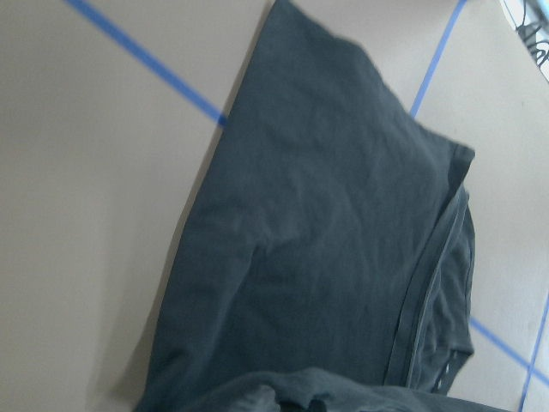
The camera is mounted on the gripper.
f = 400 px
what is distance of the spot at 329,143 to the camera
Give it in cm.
Approximately 38.7 centimeters.

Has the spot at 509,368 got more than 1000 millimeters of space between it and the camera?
no

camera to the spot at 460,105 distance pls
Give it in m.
Close to 0.497 meters.

